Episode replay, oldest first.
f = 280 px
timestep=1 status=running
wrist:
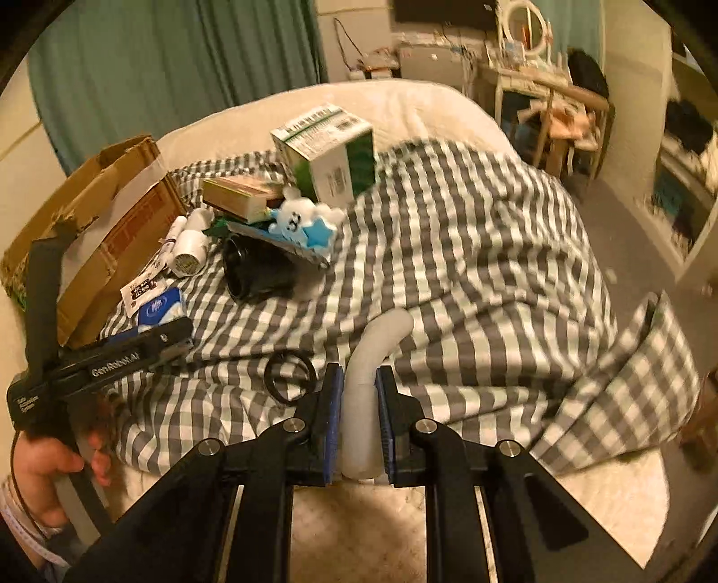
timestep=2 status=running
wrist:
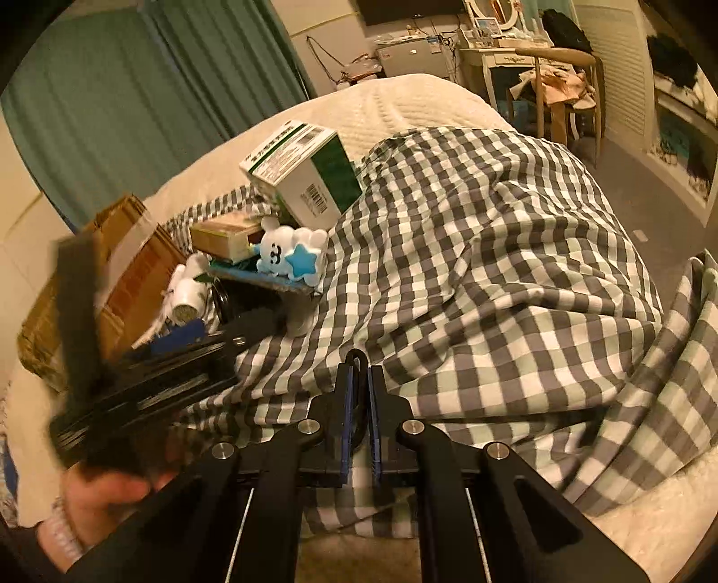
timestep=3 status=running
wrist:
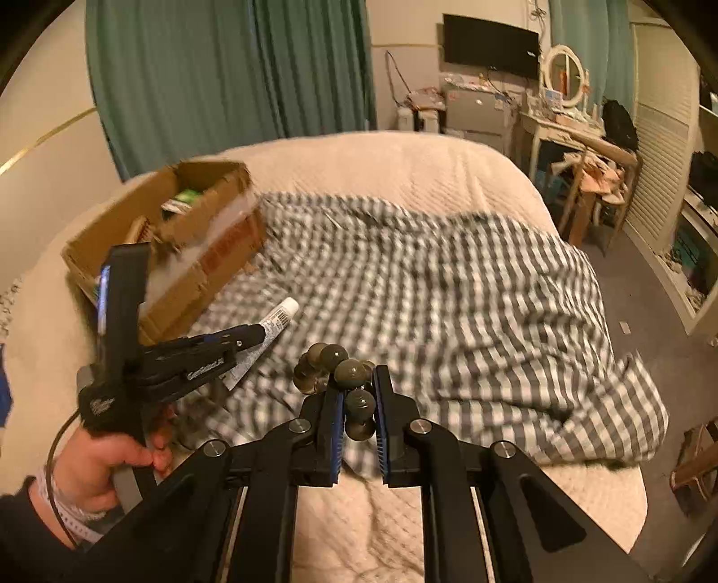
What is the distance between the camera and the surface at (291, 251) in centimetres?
41.6 centimeters

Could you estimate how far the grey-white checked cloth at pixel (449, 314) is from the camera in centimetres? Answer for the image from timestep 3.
31.6 centimeters

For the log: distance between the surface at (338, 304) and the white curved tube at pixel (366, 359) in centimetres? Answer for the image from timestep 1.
9.7 centimeters

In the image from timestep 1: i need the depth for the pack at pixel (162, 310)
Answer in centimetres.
20.9 centimeters

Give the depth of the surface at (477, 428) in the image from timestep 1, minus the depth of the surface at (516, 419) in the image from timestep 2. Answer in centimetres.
2.7 centimeters

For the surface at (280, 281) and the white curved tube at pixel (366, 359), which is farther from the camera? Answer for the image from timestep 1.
the surface at (280, 281)

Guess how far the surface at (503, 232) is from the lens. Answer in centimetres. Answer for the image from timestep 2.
16.0 centimeters

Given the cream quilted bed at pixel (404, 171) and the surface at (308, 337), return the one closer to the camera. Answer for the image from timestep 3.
the surface at (308, 337)

